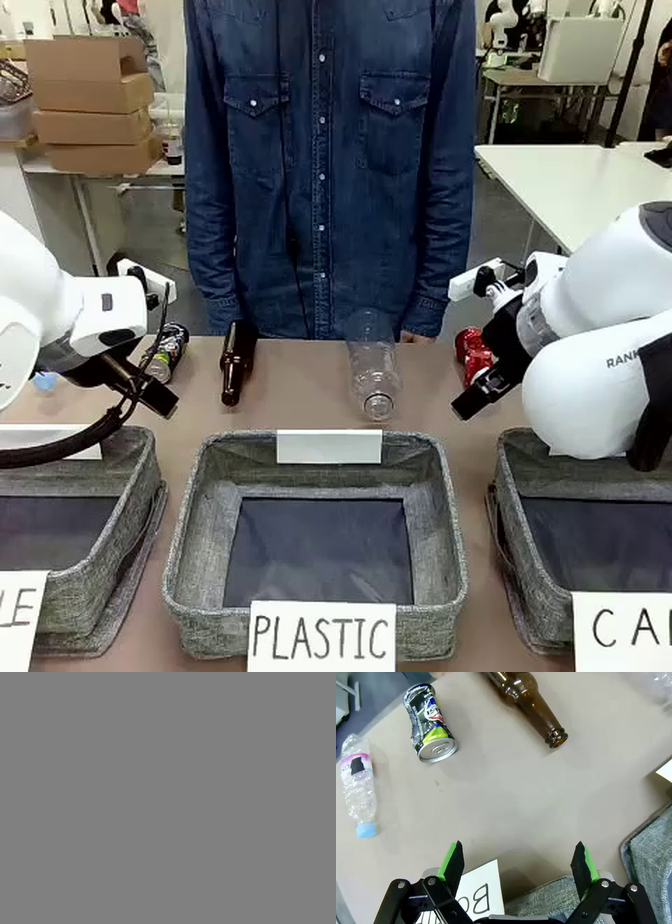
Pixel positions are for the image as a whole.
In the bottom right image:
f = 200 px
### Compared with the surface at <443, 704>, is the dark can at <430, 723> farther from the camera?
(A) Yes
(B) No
B

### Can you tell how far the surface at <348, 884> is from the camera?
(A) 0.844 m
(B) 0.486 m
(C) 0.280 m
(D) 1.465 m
C

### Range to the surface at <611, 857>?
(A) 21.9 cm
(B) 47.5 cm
A

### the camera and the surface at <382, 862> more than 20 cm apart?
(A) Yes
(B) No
A

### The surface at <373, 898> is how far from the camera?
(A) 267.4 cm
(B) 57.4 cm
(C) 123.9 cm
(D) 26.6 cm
D

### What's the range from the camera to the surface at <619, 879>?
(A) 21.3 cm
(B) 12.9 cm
A

